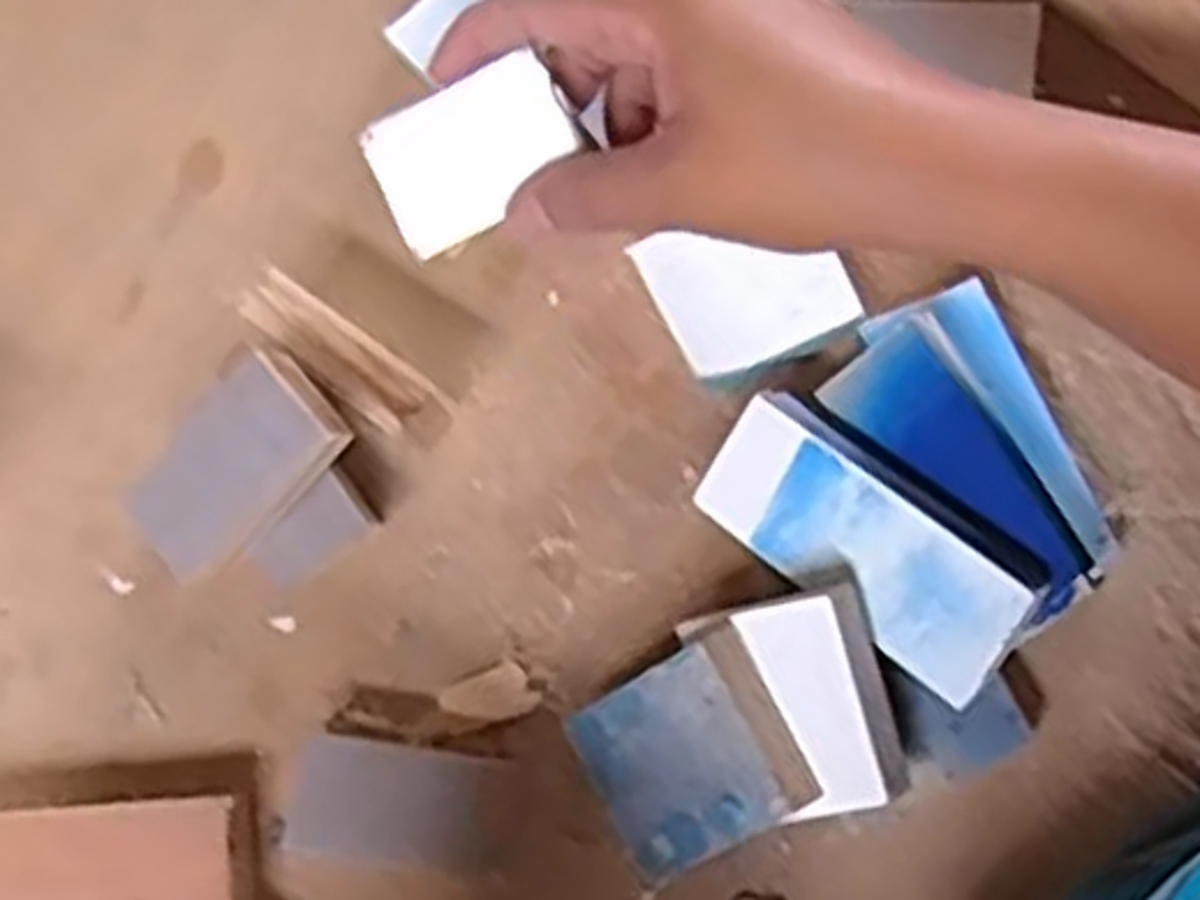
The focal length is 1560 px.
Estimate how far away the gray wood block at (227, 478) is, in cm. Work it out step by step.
Opposite edges: (313, 384), (150, 549)
Actual size ≈ 6.3 cm
Size in pixels = √((313 − 150)² + (549 − 384)²) = 232 px
Distance from the camera = focal length × actual size ÷ size in pixels = 1560 × 6.3 ÷ 232 = 42.4 cm
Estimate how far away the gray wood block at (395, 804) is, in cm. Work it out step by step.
Opposite edges: (283, 791), (509, 823)
Actual size ≈ 6.3 cm
Size in pixels = √((509 − 283)² + (823 − 791)²) = 228 px
Distance from the camera = focal length × actual size ÷ size in pixels = 1560 × 6.3 ÷ 228 = 43.1 cm
